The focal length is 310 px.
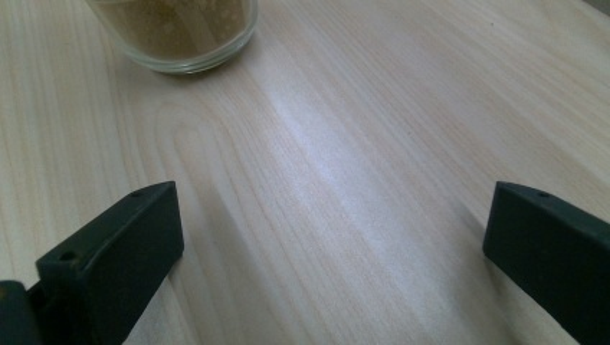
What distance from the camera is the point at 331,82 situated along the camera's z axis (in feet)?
0.566

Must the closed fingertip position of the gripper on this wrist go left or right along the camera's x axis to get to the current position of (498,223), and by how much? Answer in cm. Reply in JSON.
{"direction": "right", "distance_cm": 4.6}

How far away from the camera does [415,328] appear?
11.5 centimetres

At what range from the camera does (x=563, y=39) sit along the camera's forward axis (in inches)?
7.39

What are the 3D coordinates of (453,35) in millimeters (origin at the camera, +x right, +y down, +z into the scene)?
(91, -84, 190)

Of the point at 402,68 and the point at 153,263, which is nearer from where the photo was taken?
the point at 153,263

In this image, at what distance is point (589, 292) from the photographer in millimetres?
64

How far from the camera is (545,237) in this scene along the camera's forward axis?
73 mm

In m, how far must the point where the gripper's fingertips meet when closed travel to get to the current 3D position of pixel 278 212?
0.034

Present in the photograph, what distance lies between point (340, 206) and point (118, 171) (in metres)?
0.106

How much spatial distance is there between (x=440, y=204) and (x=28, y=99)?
0.723 feet

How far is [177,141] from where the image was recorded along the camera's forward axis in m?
0.155

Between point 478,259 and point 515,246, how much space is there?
4.9 cm

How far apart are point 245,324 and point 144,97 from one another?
0.129 metres

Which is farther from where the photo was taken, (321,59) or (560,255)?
(321,59)

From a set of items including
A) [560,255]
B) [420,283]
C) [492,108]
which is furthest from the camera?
[492,108]

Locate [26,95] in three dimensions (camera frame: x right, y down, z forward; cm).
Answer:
(-15.3, -4.2, 17.1)

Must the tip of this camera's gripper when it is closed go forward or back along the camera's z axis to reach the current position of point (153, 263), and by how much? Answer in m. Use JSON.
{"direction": "back", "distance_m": 0.031}

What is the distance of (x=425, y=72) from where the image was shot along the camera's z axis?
0.175m

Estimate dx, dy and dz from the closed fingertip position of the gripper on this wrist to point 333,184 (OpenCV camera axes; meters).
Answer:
(0.004, -0.001, 0.031)

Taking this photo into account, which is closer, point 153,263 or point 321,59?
point 153,263

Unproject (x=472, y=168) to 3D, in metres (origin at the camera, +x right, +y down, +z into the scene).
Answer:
(0.079, -0.002, 0.146)

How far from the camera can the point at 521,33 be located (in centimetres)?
19.0

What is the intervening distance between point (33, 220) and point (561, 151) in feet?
0.808

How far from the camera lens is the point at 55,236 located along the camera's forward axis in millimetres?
133

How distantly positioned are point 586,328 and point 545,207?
2.6 centimetres

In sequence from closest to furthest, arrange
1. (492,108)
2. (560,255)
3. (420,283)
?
(560,255), (420,283), (492,108)
